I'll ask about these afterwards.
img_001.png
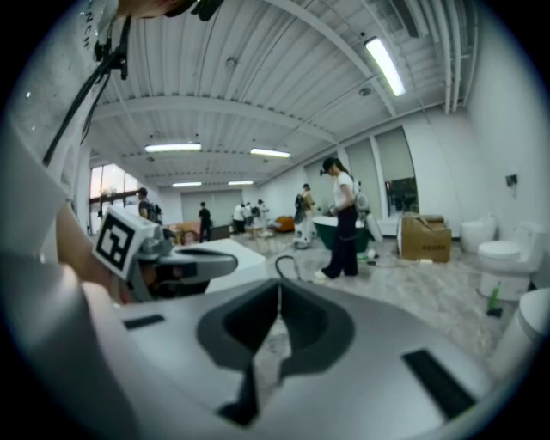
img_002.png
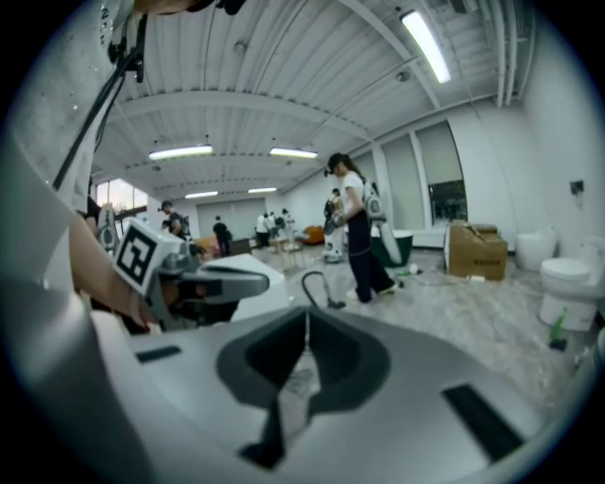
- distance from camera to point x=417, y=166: 8 ft
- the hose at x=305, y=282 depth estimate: 7 ft
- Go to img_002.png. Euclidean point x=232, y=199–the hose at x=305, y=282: 16 ft
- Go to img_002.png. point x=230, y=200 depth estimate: 17 ft
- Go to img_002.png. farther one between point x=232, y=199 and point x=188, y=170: Point x=232, y=199
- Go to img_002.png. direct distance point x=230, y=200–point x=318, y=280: 16 ft
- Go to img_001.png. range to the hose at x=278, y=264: 7 ft
